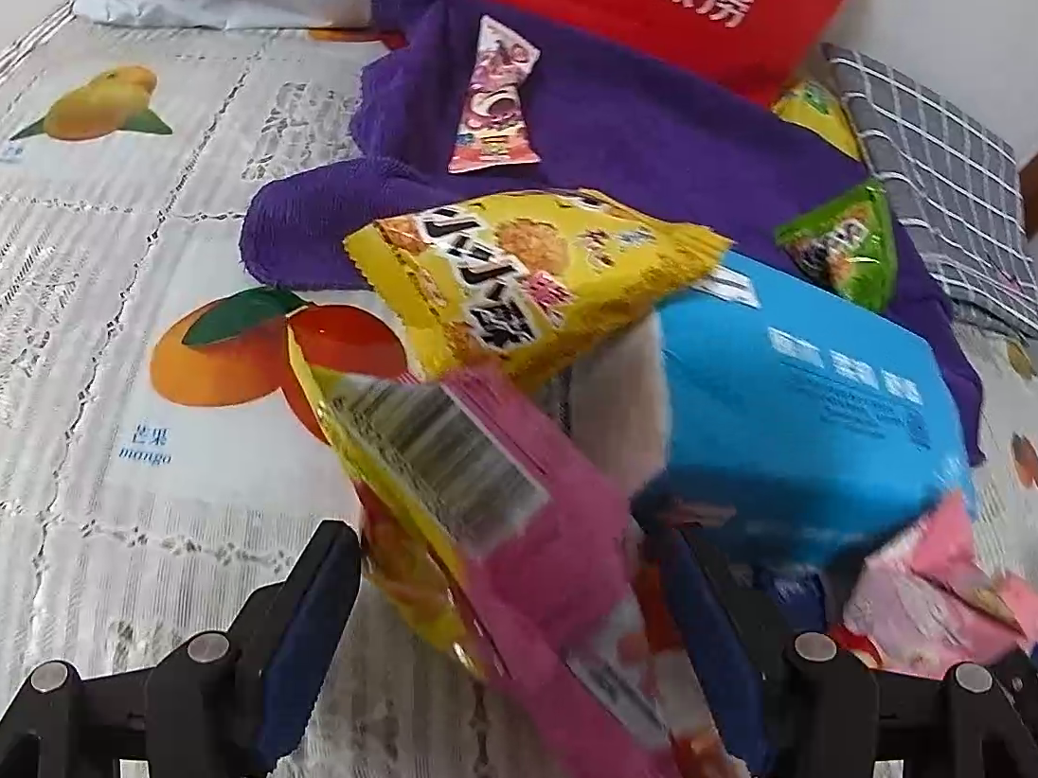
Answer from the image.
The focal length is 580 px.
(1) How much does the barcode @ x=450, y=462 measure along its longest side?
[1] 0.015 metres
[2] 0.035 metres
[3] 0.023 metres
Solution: 2
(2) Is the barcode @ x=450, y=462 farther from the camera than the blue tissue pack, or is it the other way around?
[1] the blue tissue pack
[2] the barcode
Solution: 1
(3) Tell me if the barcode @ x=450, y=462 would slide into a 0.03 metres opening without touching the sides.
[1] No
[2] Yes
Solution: 2
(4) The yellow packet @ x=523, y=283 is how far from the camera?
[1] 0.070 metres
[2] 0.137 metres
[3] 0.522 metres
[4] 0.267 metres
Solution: 2
